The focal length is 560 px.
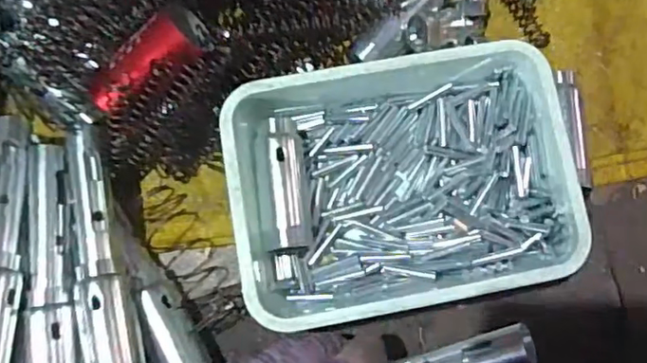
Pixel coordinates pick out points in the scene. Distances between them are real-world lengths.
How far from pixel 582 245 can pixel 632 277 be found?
6.3cm

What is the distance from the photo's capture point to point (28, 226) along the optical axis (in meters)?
0.296

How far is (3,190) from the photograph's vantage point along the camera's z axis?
0.981 feet

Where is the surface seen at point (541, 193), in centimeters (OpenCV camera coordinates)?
(11.8, 0.7, 29.0)

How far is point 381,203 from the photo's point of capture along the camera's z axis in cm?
31.2

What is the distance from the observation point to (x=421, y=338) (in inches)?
12.01

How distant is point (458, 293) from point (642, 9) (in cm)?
21.6

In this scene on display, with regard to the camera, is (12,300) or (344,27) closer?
(12,300)

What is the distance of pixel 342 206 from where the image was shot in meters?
0.313

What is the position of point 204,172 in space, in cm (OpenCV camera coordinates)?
(-6.5, -0.5, 32.9)

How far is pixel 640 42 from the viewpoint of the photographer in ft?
1.050

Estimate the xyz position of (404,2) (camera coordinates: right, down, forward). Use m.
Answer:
(0.046, -0.100, 0.310)

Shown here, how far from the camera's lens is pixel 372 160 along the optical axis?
31.6cm

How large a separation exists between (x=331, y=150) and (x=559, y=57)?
14.8 cm

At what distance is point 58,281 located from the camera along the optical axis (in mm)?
292

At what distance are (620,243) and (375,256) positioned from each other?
0.142 m

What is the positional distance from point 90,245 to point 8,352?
56 mm

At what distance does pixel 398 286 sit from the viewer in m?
0.293

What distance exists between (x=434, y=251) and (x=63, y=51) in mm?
218

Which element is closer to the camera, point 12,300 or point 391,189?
point 12,300

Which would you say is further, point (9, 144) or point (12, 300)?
point (9, 144)
